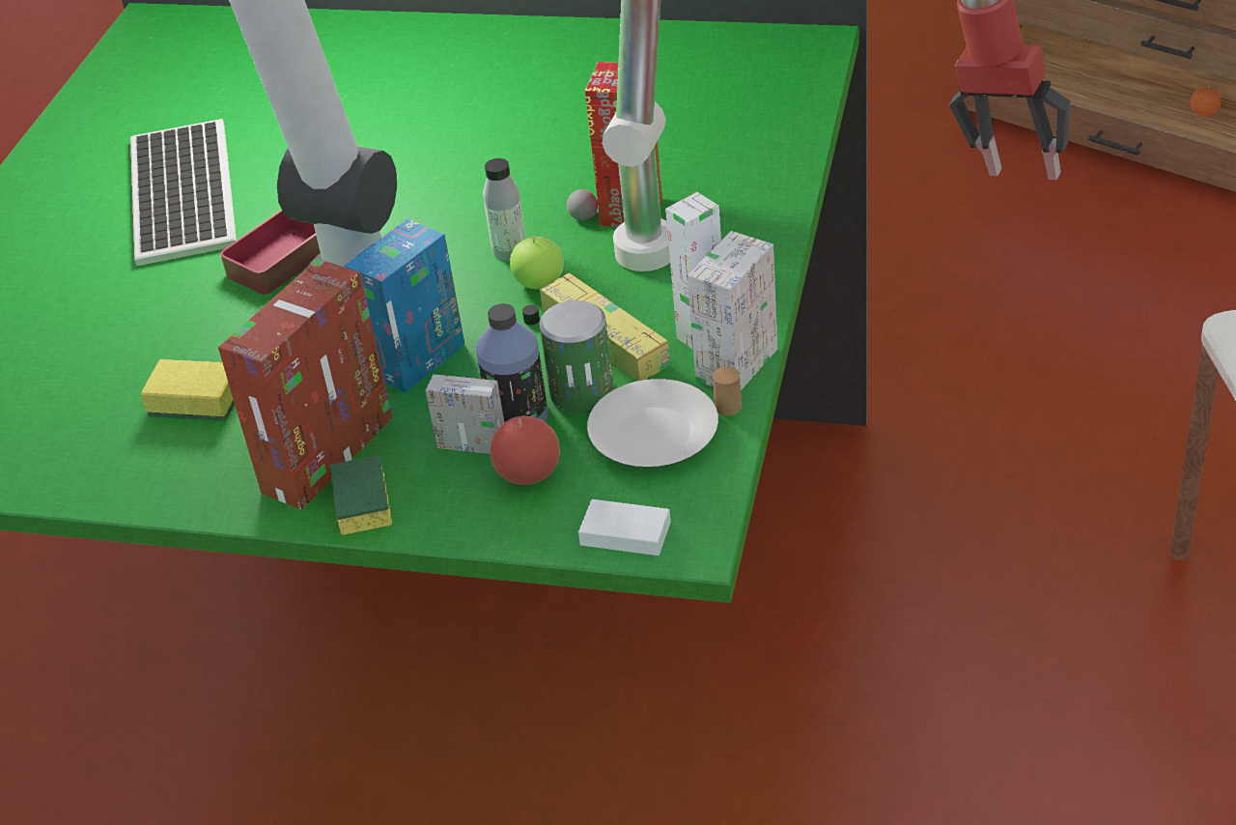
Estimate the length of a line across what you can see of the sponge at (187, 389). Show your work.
True span: about 6.9 cm
Edges: (186, 418), (189, 361)
Apparent span = sqrt((189 - 186)^2 + (418 - 361)^2) = 57 px
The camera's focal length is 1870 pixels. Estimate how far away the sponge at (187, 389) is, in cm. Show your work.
Depth = focal length * true span / apparent span = 1870 * 6.9 / 57 = 226.4 cm
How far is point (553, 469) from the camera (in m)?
2.053
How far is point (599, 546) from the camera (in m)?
1.955
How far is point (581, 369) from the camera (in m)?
2.073
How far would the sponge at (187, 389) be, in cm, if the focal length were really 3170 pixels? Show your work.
Depth = focal length * true span / apparent span = 3170 * 6.9 / 57 = 383.7 cm
